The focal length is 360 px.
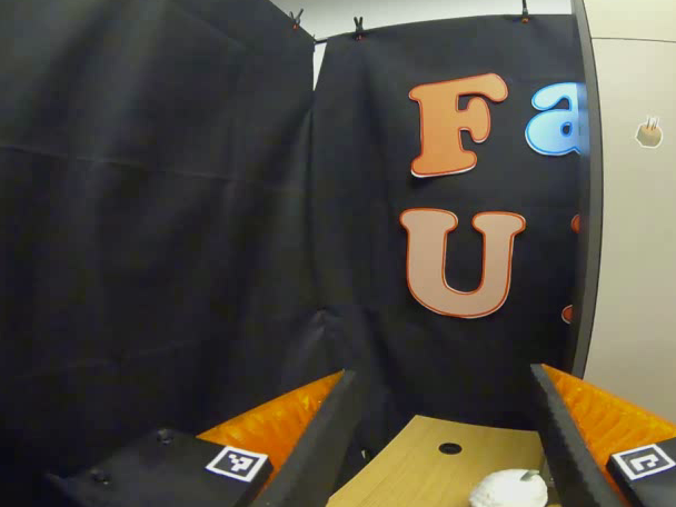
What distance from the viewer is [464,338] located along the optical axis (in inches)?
36.14

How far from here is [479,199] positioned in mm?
850

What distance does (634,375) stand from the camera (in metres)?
0.33

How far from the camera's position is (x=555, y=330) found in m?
0.77

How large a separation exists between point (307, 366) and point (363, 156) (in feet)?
2.36

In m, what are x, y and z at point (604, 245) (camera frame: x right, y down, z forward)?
(0.324, -0.003, 0.349)

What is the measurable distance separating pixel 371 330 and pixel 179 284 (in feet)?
2.05

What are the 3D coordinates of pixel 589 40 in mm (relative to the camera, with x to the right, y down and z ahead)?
(339, -347, 323)

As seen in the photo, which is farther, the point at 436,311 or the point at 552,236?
the point at 436,311

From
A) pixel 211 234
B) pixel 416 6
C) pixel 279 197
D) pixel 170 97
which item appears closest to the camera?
pixel 170 97

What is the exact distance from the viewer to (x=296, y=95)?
38.39 inches

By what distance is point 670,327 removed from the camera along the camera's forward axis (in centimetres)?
29.6

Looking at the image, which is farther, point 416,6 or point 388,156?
point 416,6

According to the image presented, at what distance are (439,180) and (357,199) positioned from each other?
25.9 cm

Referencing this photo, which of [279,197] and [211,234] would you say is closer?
[211,234]

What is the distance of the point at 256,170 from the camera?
849mm

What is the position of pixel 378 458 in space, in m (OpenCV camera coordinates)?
(0.057, 0.589, 0.760)

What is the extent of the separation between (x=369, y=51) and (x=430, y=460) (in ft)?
4.59

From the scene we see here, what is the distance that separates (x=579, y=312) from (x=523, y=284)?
448 millimetres

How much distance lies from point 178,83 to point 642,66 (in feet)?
2.71

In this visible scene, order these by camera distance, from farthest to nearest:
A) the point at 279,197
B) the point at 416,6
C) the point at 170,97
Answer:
the point at 416,6 > the point at 279,197 > the point at 170,97

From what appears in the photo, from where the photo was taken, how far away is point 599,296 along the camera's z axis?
35.7 centimetres

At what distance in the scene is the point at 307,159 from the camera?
1.03 metres
